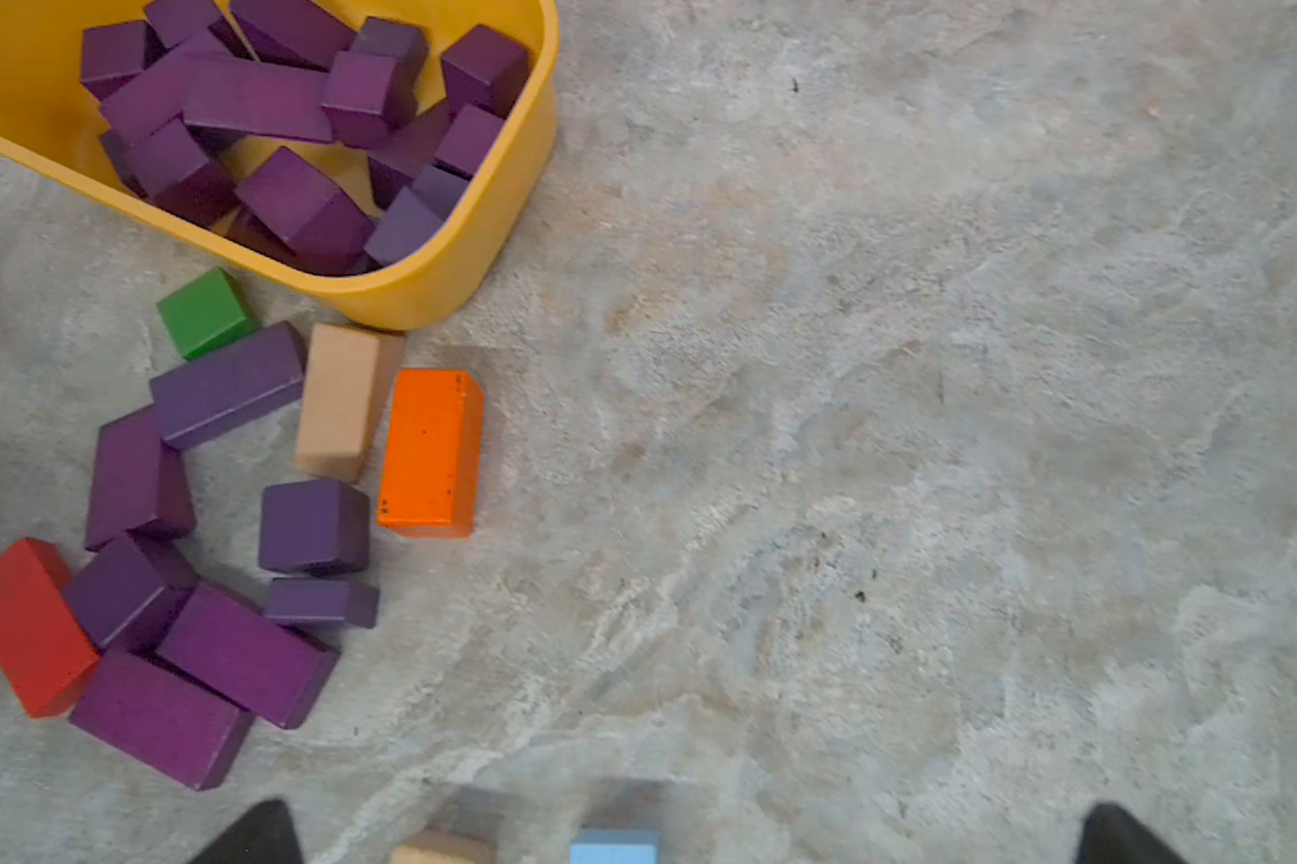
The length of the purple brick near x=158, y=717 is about 6.2 centimetres.
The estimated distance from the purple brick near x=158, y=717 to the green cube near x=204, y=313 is 15.9 centimetres.
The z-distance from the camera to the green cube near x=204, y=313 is 35.0 centimetres.
